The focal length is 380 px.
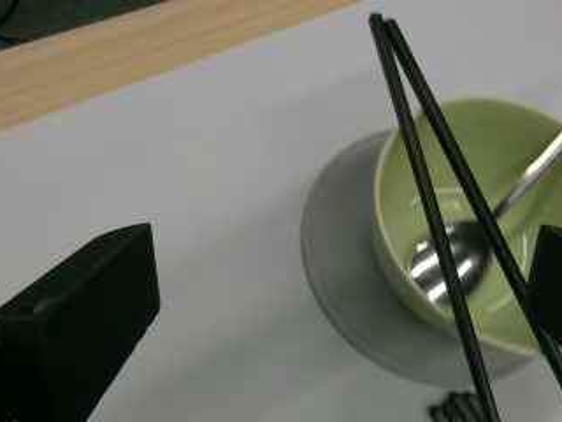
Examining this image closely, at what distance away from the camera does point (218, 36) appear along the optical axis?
0.326m

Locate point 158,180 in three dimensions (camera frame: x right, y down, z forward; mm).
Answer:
(-75, -19, 242)

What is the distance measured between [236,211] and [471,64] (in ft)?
0.717

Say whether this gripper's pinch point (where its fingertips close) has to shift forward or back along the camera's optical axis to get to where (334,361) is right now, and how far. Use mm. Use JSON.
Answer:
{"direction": "forward", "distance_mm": 84}

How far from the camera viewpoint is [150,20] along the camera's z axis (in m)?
0.333

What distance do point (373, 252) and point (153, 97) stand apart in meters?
0.182

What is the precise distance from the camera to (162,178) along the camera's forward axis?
0.797 feet

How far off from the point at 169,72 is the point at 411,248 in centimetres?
20.7

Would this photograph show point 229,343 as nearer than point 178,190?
Yes

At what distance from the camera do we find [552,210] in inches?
7.71

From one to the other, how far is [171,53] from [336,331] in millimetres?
253

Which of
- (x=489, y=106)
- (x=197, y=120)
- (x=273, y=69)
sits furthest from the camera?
(x=273, y=69)

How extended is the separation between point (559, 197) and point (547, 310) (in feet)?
0.476

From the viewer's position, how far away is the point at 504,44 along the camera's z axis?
299mm

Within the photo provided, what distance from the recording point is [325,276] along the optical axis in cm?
21.1

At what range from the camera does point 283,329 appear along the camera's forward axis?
203 mm

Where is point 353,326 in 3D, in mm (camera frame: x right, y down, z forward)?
(39, 61, 200)

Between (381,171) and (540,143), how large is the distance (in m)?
0.096

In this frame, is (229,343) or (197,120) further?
(197,120)

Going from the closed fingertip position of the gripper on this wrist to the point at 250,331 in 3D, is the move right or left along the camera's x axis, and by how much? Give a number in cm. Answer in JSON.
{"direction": "left", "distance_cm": 3.3}

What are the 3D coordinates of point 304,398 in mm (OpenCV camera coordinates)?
(12, 93, 189)

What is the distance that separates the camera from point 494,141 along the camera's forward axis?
199 mm

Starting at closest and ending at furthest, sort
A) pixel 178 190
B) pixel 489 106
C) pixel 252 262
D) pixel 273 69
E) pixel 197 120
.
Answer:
pixel 489 106 → pixel 252 262 → pixel 178 190 → pixel 197 120 → pixel 273 69

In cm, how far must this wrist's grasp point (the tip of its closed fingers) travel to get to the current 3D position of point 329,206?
11.8

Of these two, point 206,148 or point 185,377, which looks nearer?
point 185,377

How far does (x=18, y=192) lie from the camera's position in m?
0.238

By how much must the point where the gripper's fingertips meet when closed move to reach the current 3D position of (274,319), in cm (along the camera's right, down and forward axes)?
(-2.1, 5.1, 9.3)
